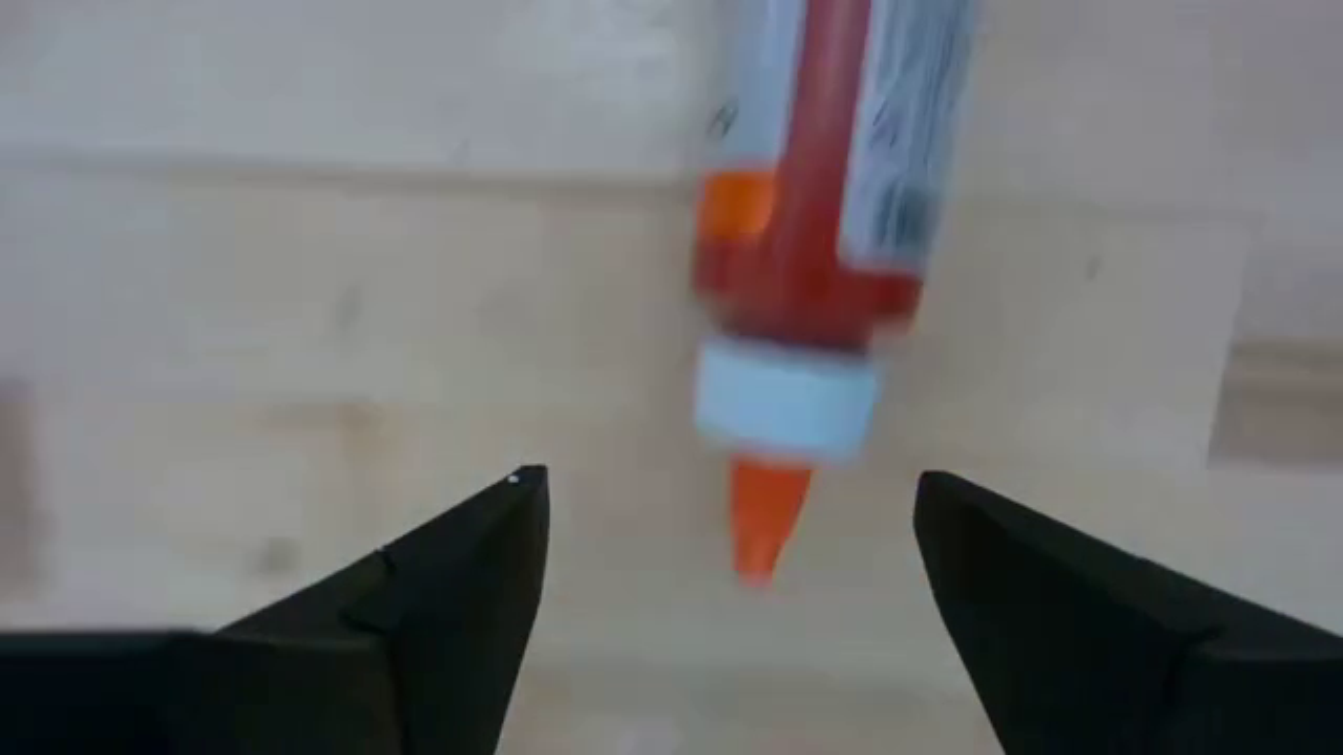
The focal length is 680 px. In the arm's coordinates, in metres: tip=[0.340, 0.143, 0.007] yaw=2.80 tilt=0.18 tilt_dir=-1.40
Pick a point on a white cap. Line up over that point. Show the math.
White cap: pixel (785, 399)
Going straight down, the gripper lands at: (738, 497)
Offset right in the picture ≈ 0.006 m
Offset up in the picture ≈ 0.020 m
Picture right, in the arm's axes = (cos(yaw), sin(yaw)) = (cos(2.80), sin(2.80)) = (-0.942, 0.335)
Picture up, in the arm's axes = (-sin(yaw), cos(yaw)) = (-0.335, -0.942)
Move = offset right × picture right + offset up × picture up = 0.006 × (-0.942, 0.335) + 0.020 × (-0.335, -0.942) = (-0.012, -0.017) m
New position = tip + move = (0.340, 0.143) + (-0.012, -0.017) = (0.328, 0.126) m
Length of the move = √((-0.012)² + (-0.017)²) = 0.021 m
Lined up to begin with (within 0.02 m)? 0.021 ≥ 0.02, so no
